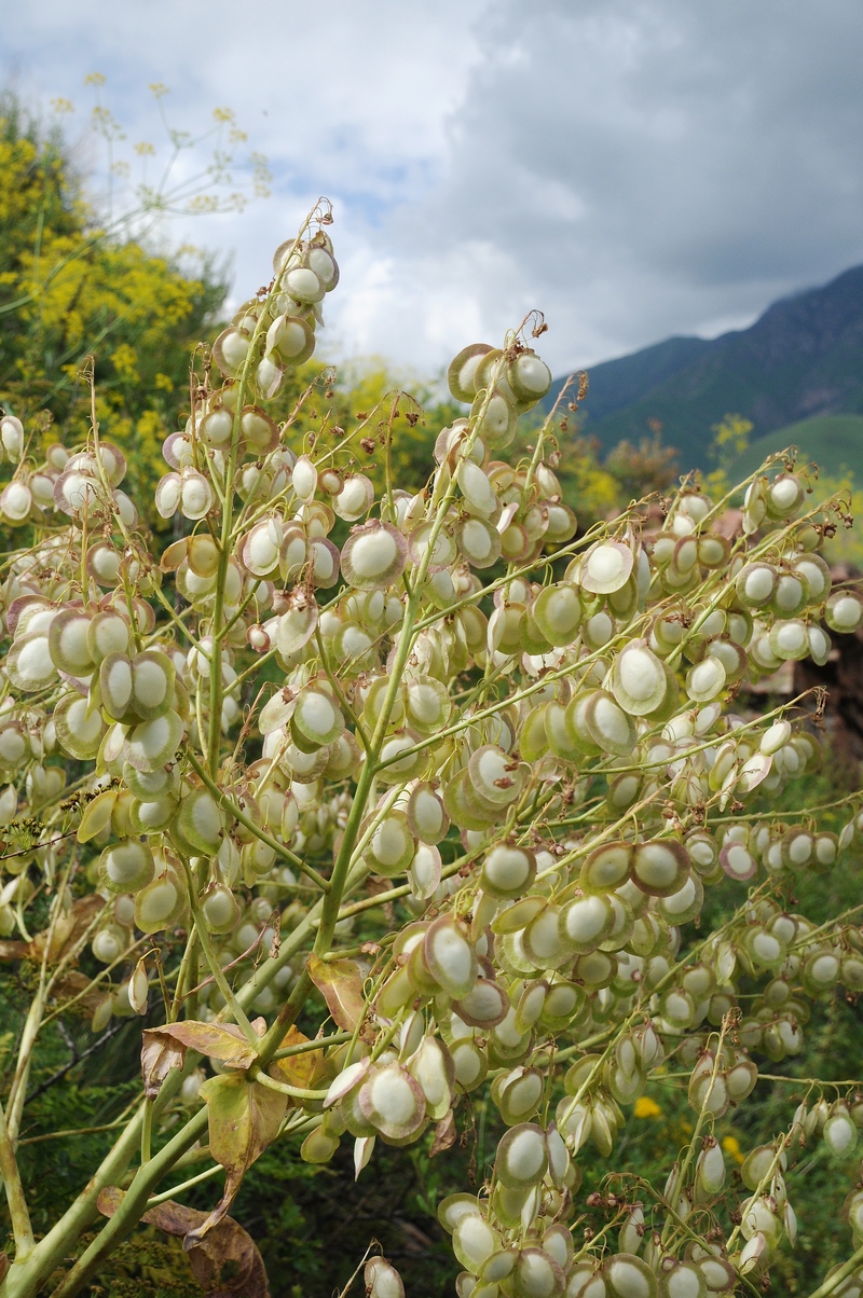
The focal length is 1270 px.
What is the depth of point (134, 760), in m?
0.378
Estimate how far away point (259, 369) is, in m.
0.465
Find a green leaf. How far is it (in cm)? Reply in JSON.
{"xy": [236, 1134], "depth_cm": 41.1}
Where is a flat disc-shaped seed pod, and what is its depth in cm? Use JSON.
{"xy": [393, 1104], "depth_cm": 36.2}
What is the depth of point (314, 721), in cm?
41.8
